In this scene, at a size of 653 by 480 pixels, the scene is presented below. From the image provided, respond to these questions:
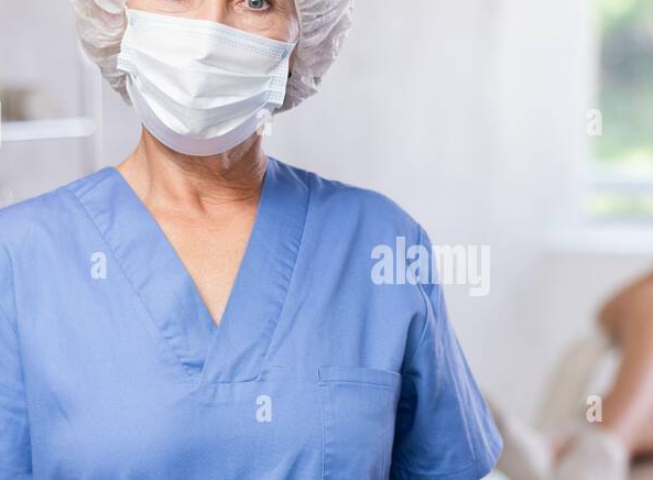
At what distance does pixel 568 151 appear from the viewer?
4382 millimetres

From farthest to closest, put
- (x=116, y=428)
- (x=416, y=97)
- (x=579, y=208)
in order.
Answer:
1. (x=579, y=208)
2. (x=416, y=97)
3. (x=116, y=428)

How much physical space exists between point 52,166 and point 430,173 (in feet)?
3.56

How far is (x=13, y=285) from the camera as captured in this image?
1152 mm

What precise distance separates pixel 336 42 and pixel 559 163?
313 cm

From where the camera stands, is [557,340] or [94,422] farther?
[557,340]

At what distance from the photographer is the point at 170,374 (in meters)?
1.14

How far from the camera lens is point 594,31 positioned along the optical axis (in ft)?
14.6

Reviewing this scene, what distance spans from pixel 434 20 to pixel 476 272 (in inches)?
24.9

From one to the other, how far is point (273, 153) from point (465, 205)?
2.58 feet

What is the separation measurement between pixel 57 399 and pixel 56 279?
0.09 meters

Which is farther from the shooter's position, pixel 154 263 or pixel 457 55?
pixel 457 55

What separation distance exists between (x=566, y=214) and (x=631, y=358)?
151 centimetres

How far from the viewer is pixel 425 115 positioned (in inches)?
146

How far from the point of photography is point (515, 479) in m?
2.40

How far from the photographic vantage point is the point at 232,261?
1213 millimetres

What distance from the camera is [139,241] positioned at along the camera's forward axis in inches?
47.1

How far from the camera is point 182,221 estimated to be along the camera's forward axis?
4.02 feet

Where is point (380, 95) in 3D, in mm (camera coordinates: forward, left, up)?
(3561, -120, 321)

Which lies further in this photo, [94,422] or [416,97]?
[416,97]

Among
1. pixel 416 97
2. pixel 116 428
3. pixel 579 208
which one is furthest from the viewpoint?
pixel 579 208

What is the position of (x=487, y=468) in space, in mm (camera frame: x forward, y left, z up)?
(1241, -126, -179)

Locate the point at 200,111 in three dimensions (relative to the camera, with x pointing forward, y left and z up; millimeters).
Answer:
(1152, 89, 91)
